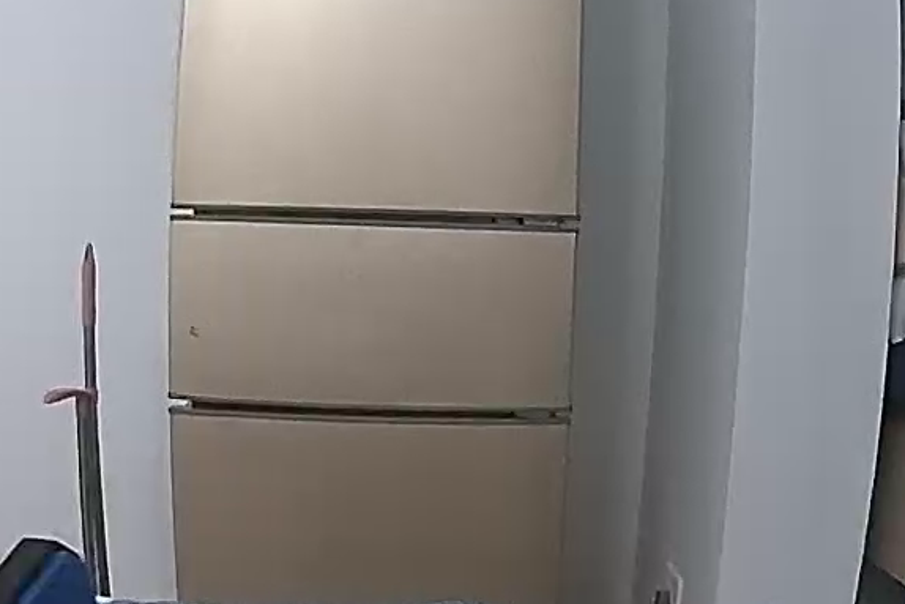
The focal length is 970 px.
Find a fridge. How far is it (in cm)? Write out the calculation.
Pixel: (371, 265)
Opposite edges: (176, 129), (577, 141)
Apparent size = √((577 − 176)² + (141 − 129)²) = 401 px
Real size ≈ 51.7 cm
Distance = focal length × real size / apparent size = 970 × 51.7 / 401 = 125.1 cm
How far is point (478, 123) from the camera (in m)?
1.226
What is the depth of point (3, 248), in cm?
165.9
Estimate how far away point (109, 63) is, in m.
1.660
